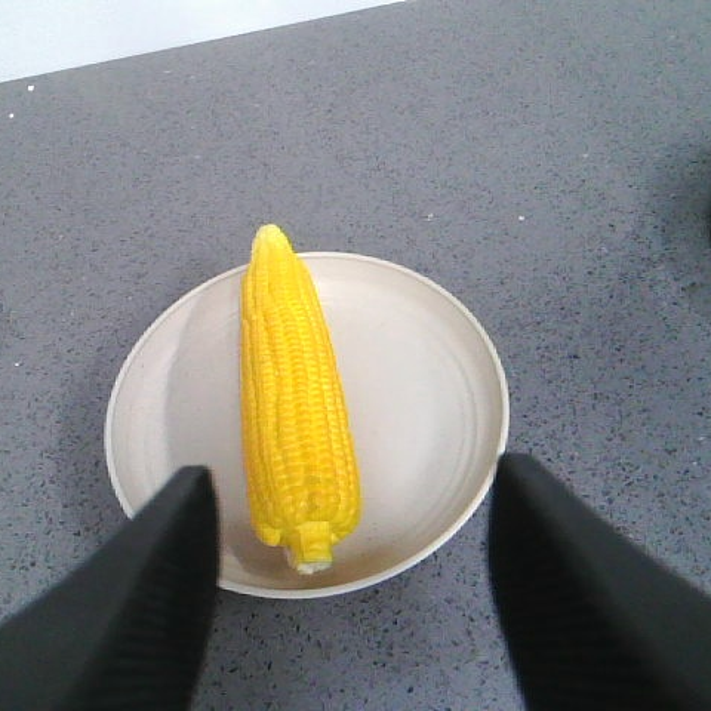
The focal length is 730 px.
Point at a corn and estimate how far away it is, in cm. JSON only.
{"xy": [304, 502], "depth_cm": 30.6}
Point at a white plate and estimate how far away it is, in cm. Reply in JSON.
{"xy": [419, 363], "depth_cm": 38.3}
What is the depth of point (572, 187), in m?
0.473
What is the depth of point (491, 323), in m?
0.405
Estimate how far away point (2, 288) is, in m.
0.438
